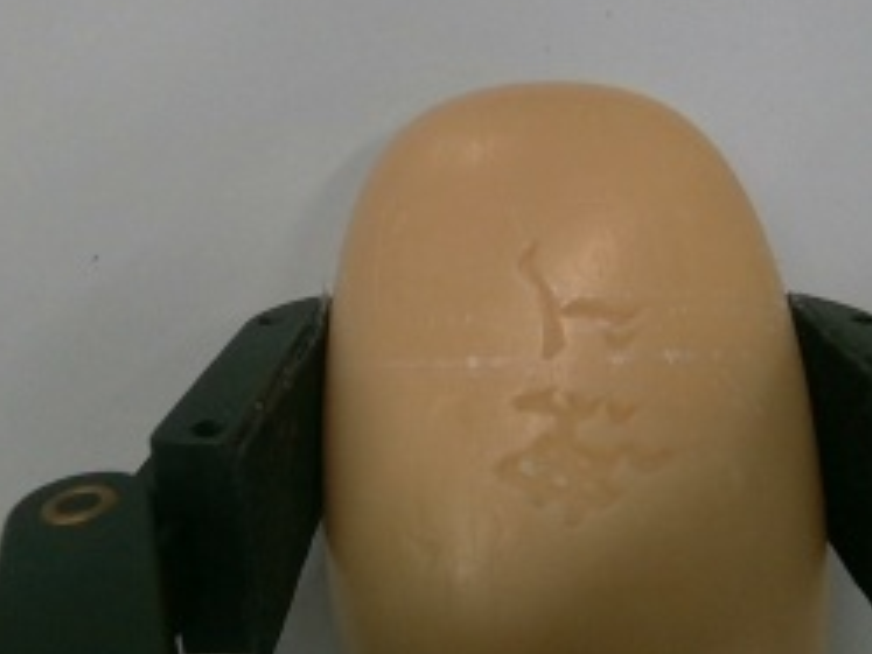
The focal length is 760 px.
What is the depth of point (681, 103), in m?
0.125
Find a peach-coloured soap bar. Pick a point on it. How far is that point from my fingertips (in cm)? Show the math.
Where the fingertips would meet: pixel (544, 358), depth ≈ 11.4 cm
Peach-coloured soap bar: pixel (576, 526), depth ≈ 7.0 cm
Ahead = object depth - fingertip depth = 7.0 - 11.4 = -4.4 cm
Right of the fingertips ≈ -0.1 cm
Down from the fingertips ≈ 1.3 cm
Distance = sqrt(ahead^2 + right^2 + down^2) = sqrt((-4.4)^2 + (-0.1)^2 + 1.3^2) = 4.6 cm
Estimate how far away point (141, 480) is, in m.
0.068
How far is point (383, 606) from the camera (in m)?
0.071
